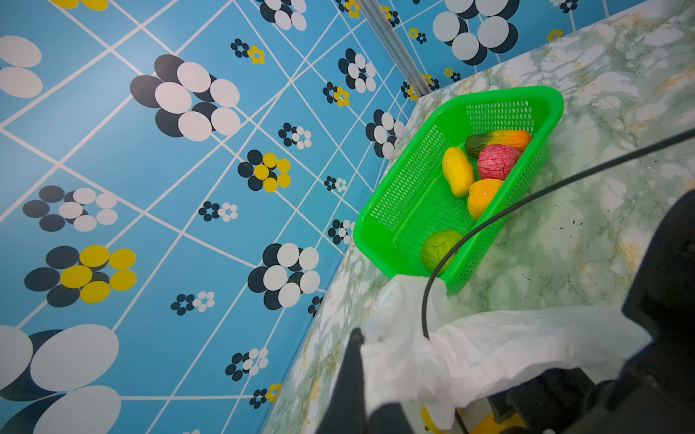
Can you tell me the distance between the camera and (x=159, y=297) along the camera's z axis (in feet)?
1.472

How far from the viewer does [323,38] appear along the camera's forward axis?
66.1 cm

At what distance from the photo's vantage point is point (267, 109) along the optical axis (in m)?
0.570

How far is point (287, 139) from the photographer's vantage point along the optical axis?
1.968 ft

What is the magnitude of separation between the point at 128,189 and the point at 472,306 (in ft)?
1.981

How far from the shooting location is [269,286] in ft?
1.871

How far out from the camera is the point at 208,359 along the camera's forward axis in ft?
1.618

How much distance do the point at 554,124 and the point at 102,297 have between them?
743mm

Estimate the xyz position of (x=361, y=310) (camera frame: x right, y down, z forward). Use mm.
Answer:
(-2, 213, 509)

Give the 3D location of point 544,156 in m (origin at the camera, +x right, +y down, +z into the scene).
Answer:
(0.294, -0.069, 0.394)

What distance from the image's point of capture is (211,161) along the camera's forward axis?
502 mm

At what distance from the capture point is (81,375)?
389 millimetres

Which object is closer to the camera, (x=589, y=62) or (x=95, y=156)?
(x=95, y=156)

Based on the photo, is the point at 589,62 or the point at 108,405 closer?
the point at 108,405

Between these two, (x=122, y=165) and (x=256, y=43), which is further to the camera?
(x=256, y=43)

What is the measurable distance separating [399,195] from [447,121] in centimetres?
19.0

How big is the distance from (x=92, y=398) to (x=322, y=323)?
386 mm
